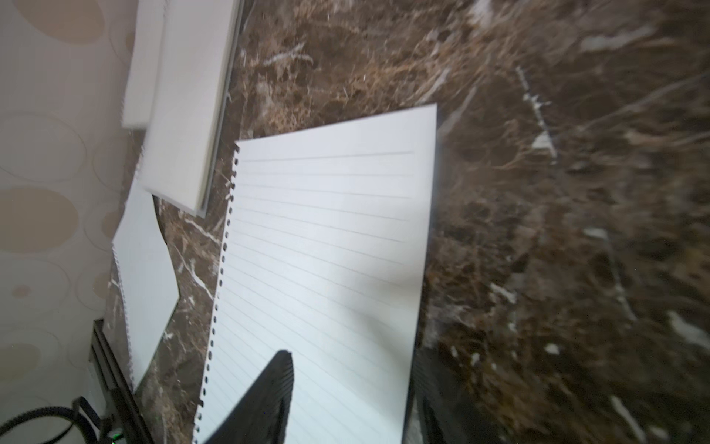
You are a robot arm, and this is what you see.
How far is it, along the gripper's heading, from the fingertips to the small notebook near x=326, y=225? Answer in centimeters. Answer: Along the gripper's pointing direction, the small notebook near x=326, y=225 lies ahead of the fingertips by 6.1 cm.
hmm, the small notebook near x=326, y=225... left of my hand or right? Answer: For alignment with the small notebook near x=326, y=225, the direction of travel is left.
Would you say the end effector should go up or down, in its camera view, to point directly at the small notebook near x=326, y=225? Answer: Seen from the hand camera, aiming at the small notebook near x=326, y=225 calls for a shift up.
